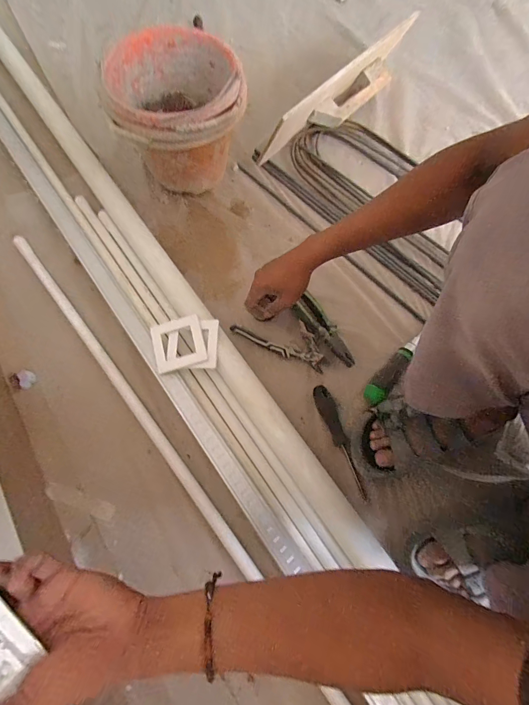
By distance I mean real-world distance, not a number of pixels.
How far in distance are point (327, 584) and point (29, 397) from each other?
55.4 centimetres

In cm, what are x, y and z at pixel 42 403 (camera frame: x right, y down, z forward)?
(-38.6, 9.0, 56.3)

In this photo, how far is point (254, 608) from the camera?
28.7cm

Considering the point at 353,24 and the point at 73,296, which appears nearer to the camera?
the point at 73,296

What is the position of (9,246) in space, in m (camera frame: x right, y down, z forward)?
(-0.540, -0.224, 0.684)

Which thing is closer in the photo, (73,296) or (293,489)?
(293,489)

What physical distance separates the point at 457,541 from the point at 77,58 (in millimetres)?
1375

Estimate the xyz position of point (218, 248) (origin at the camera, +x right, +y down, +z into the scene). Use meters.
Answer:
(-0.097, -0.217, 0.676)

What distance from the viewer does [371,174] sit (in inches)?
29.41

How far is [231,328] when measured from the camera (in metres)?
0.619

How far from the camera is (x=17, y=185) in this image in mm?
712

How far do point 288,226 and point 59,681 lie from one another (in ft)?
2.360

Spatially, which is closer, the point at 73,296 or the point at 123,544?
the point at 123,544

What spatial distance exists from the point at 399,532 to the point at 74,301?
695 mm

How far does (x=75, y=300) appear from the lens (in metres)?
0.622

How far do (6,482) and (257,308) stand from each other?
0.451 m

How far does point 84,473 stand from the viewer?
1.730 feet

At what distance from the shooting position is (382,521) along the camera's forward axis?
507mm

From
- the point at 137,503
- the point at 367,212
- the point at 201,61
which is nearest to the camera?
the point at 367,212

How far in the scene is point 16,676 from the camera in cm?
23.9

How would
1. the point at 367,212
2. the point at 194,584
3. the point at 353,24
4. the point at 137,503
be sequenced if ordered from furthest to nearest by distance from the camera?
the point at 353,24
the point at 137,503
the point at 194,584
the point at 367,212

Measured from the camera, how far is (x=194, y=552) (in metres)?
0.498

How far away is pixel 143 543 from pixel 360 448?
37.7cm
